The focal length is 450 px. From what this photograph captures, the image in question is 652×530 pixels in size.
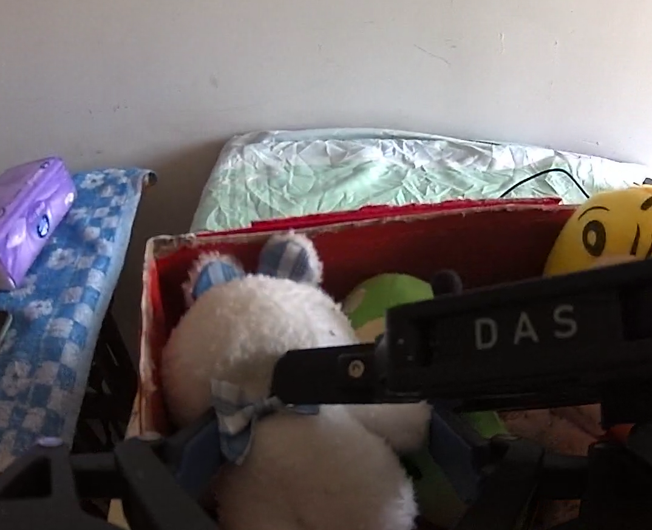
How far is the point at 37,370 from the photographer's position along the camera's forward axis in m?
0.305

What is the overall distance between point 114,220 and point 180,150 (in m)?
0.199

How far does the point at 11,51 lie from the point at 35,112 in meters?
0.107

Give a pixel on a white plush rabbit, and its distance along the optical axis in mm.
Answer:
(265, 351), 155 mm

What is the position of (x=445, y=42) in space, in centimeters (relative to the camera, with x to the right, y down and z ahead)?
(15.4, -29.8, 53.4)

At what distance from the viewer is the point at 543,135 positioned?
0.617m

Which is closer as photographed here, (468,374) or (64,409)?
(468,374)

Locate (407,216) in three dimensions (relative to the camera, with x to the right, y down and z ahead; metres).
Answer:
(0.041, -0.025, 0.228)

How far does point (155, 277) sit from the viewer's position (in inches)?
7.47

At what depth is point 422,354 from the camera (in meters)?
0.089

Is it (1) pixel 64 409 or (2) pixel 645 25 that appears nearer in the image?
(1) pixel 64 409

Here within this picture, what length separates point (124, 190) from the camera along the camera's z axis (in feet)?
1.645

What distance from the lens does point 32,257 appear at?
39.6 centimetres

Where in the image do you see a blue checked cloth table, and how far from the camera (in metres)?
[40, 326], 0.338 metres

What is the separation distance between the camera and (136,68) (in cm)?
53.6

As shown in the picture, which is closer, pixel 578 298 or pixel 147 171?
pixel 578 298

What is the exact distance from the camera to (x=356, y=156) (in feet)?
1.811

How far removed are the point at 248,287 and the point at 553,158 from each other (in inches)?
22.35

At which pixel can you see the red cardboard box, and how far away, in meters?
[387, 232], 0.228 meters

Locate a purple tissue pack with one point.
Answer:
(16, 223)

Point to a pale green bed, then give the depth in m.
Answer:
(387, 175), 0.528 m
